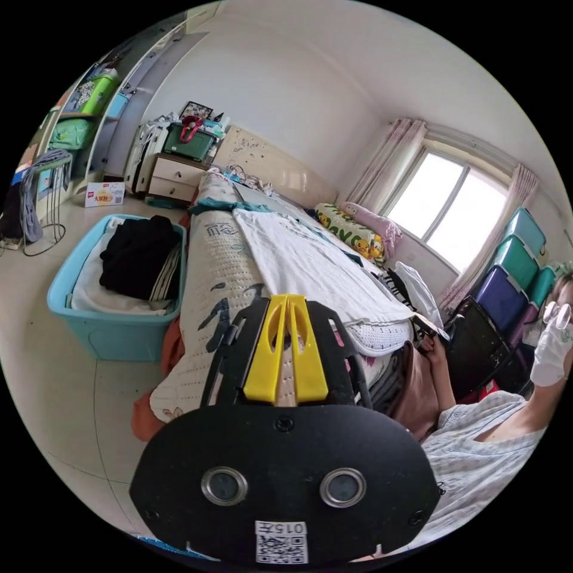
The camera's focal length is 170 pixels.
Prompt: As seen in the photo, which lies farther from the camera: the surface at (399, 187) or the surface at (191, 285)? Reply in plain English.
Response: The surface at (399, 187) is further.

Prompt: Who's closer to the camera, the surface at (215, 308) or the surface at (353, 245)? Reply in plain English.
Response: That would be the surface at (215, 308).

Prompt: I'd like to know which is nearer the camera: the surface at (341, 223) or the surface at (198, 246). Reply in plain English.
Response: The surface at (198, 246) sits closer.

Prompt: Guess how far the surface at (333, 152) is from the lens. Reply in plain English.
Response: Close to 2.5 m.

